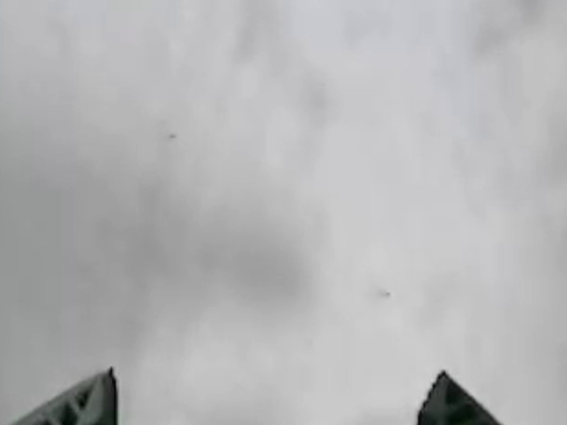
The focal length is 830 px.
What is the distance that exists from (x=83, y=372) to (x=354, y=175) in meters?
0.06

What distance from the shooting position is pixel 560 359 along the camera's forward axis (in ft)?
0.51

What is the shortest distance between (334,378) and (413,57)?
0.196 feet

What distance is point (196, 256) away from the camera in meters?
0.16

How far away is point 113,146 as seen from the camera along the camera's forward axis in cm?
15.5

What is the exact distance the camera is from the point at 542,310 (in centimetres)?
15.6

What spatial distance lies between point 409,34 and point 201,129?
4.1cm

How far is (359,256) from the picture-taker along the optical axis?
15.6cm

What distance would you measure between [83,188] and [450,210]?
0.07 meters

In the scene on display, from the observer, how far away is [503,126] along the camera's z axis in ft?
0.51

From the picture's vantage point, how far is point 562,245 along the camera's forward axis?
6.12 inches

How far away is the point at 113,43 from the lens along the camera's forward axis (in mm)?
155

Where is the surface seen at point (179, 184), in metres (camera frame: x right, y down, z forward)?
(-0.019, -0.005, 0.156)

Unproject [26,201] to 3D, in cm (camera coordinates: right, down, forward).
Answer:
(-4.9, -0.2, 15.6)

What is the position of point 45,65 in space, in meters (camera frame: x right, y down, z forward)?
(-0.045, -0.028, 0.155)

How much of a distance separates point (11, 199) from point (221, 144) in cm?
4.2

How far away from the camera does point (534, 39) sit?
0.15 m

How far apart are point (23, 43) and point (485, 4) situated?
8.4cm
